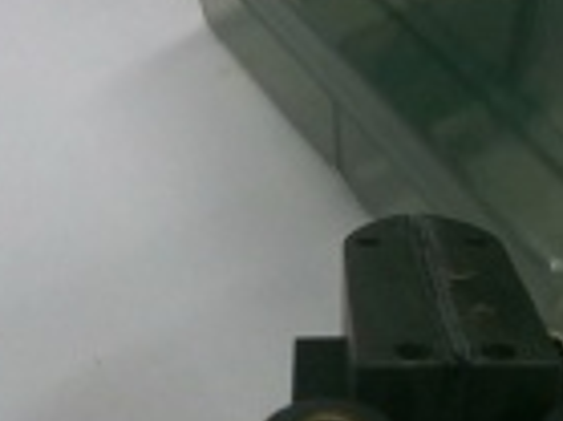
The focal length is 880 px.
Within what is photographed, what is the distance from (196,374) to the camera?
17.3 cm

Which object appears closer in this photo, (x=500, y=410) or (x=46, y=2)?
(x=500, y=410)

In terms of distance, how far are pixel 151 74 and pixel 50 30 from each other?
0.034m

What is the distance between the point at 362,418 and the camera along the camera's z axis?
71mm

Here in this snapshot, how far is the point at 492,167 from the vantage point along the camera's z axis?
0.142 metres

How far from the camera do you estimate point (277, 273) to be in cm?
18.4

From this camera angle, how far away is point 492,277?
0.091m

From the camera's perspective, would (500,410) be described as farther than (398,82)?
No

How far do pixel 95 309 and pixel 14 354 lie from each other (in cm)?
1.8

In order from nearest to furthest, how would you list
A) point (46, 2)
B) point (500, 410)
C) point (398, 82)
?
point (500, 410), point (398, 82), point (46, 2)

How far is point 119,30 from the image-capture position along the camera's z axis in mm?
233

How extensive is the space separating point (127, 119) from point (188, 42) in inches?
1.10

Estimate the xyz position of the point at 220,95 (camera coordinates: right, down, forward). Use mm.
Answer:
(-14, -28, 216)

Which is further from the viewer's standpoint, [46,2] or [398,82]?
[46,2]

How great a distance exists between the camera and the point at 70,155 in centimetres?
21.0

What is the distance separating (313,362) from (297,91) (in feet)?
0.376

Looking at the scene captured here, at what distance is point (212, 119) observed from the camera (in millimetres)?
211

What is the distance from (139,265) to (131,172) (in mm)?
26

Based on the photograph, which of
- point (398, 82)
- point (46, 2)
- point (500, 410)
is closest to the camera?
point (500, 410)

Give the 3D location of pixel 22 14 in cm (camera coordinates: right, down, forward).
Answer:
(-6.9, -5.2, 24.2)

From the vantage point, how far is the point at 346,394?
8.0 cm

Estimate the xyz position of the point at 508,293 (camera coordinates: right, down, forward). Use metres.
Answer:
(0.023, 0.008, 0.087)

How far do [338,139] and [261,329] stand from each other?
0.043m
